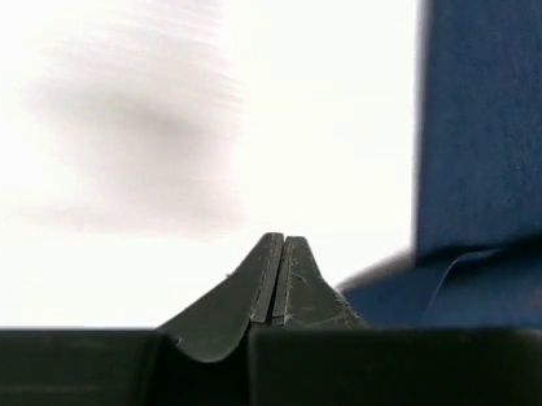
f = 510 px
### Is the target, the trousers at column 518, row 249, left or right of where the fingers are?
right

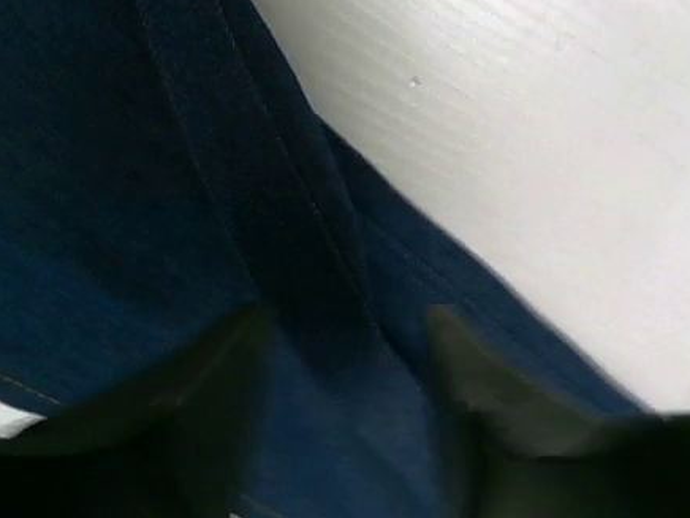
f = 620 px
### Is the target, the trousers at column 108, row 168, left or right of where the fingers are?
left

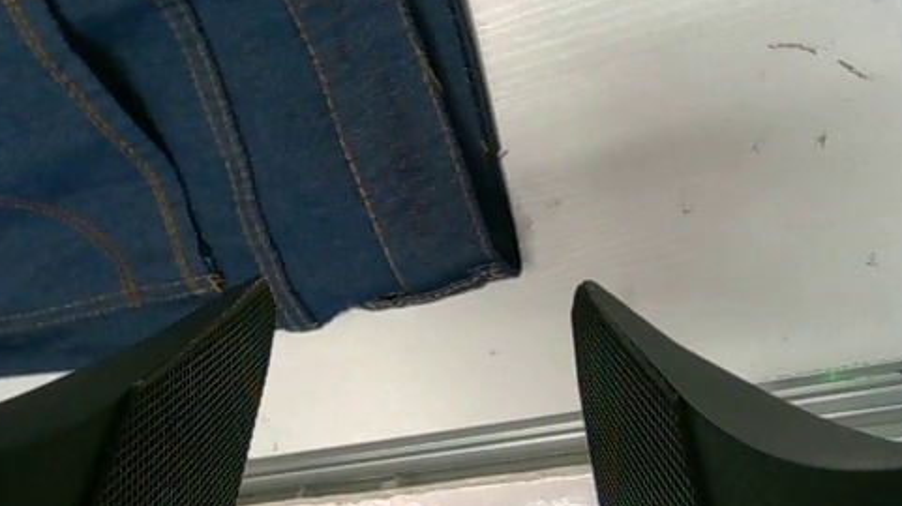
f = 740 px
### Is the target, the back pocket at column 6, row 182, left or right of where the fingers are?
left

